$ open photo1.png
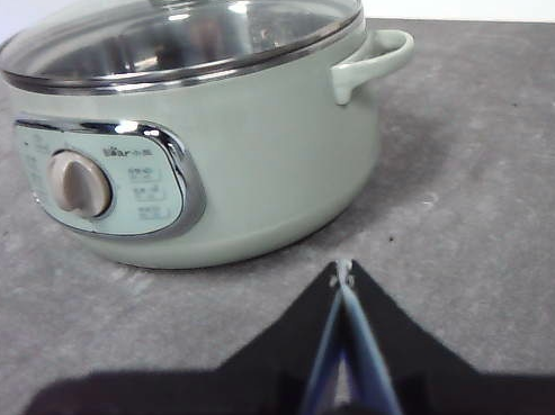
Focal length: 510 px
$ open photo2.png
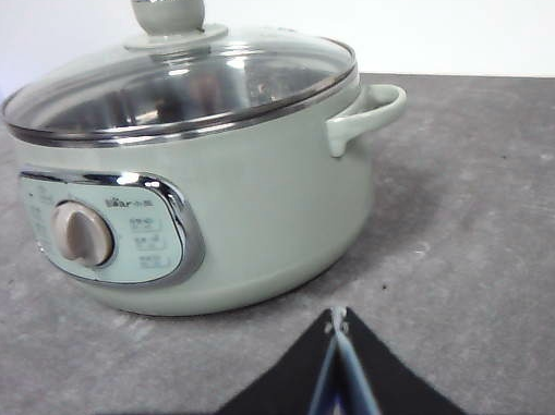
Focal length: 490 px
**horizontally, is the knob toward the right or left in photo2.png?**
left

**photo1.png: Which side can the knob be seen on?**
left

